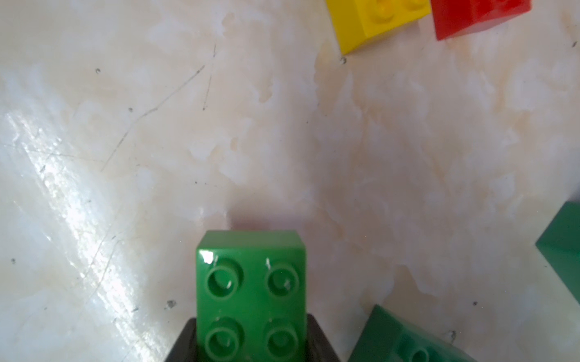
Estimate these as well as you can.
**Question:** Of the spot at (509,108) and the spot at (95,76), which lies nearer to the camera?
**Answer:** the spot at (95,76)

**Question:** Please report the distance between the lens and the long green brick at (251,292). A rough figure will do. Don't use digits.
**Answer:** eight centimetres

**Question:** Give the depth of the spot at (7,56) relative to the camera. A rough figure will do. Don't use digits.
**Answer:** nine centimetres

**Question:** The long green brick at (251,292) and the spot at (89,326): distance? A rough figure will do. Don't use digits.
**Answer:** seven centimetres

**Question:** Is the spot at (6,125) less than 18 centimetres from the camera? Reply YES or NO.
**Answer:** YES

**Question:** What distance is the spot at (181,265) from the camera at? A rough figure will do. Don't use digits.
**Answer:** eleven centimetres

